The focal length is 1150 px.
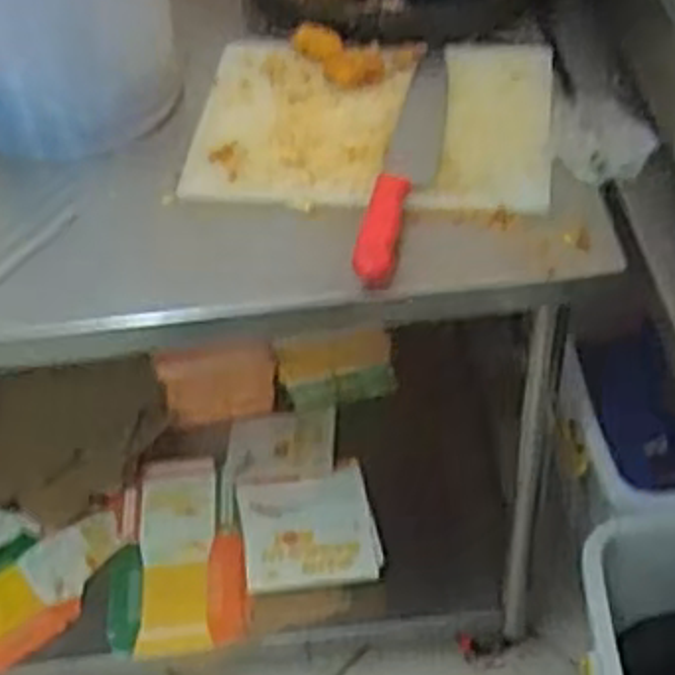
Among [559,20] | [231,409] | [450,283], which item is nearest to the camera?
[450,283]

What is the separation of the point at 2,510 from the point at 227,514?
30.3 centimetres

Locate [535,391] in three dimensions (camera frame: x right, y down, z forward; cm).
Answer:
(20.0, 5.5, 115.3)

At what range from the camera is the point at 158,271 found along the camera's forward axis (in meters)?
1.308

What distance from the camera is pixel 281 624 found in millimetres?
1444

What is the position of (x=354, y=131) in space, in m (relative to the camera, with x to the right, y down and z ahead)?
(0.016, -0.195, 1.096)

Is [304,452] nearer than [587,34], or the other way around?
[587,34]

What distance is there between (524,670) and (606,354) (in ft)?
1.465

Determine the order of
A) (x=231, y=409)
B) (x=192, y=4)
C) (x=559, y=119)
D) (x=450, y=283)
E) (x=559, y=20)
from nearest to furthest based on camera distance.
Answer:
(x=450, y=283)
(x=559, y=119)
(x=559, y=20)
(x=192, y=4)
(x=231, y=409)

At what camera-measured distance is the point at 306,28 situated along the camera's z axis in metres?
1.195

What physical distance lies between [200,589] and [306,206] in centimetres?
64.5

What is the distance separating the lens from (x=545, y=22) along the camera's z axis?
4.027 ft

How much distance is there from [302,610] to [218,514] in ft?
0.607

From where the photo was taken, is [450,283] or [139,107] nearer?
[450,283]

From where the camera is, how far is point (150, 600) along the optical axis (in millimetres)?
1501

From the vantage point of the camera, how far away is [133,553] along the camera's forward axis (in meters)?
1.544

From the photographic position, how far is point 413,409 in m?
1.762

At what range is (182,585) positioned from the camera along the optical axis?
1.499 metres

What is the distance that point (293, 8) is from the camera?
1.200 meters

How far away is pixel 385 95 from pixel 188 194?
22.1 cm

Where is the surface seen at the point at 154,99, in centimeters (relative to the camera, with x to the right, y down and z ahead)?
(-17.9, -23.3, 114.0)

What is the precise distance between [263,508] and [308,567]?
11.6 centimetres

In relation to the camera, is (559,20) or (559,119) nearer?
(559,119)
